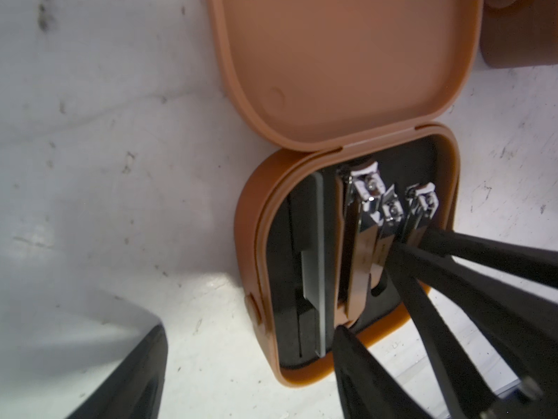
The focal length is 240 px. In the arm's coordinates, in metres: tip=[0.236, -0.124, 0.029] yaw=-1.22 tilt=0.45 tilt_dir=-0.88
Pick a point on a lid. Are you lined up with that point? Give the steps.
Lid: pixel (341, 69)
Spot straight below the gripper: (239, 312)
Error right in the picture ≈ 0.032 m
Error up in the picture ≈ 0.094 m
Picture right, in the arm's axes = (cos(yaw), sin(yaw)) = (cos(-1.22), sin(-1.22)) = (0.344, -0.939)
Picture up, in the arm's axes = (-sin(yaw), cos(yaw)) = (0.939, 0.344)
Move = error right · picture right + error up · picture up = 0.032 · (0.344, -0.939) + 0.094 · (0.939, 0.344) = (0.099, 0.002) m
Target = tip + move = (0.236, -0.124) + (0.099, 0.002) = (0.335, -0.122) m
Length of the move = √(0.099² + 0.002²) = 0.099 m
Lined up (within 0.02 m)? 0.099 ≥ 0.02, so no
